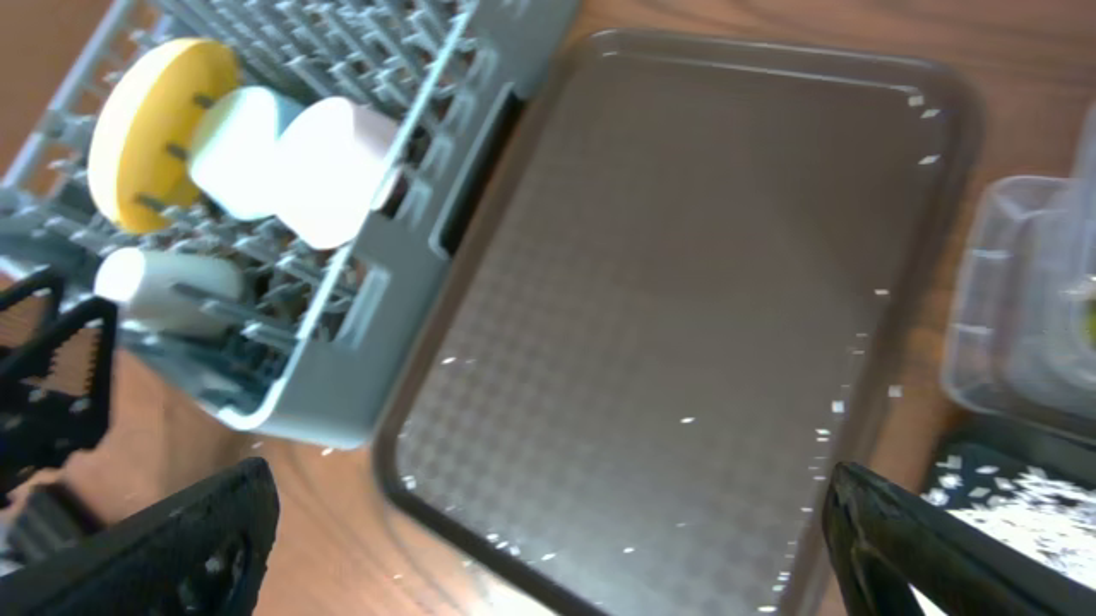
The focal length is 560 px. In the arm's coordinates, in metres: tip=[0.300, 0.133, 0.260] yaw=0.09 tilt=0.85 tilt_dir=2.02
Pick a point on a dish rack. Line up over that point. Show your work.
Dish rack: pixel (458, 41)
Spot straight below the gripper: (711, 509)
Error right in the image ≈ -0.135 m
Error up in the image ≈ 0.309 m
Image right, in the arm's axes = (cos(yaw), sin(yaw)) = (cos(0.09), sin(0.09)) = (0.996, 0.090)
Image up, in the arm's axes = (-sin(yaw), cos(yaw)) = (-0.090, 0.996)
Move = error right * image right + error up * image up = -0.135 * (0.996, 0.090) + 0.309 * (-0.090, 0.996) = (-0.162, 0.296) m
New position = tip + move = (0.300, 0.133) + (-0.162, 0.296) = (0.138, 0.429) m
Distance to move = sqrt((-0.162)^2 + 0.296^2) = 0.337 m
Already lined up (within 0.02 m)? 0.337 >= 0.02, so no
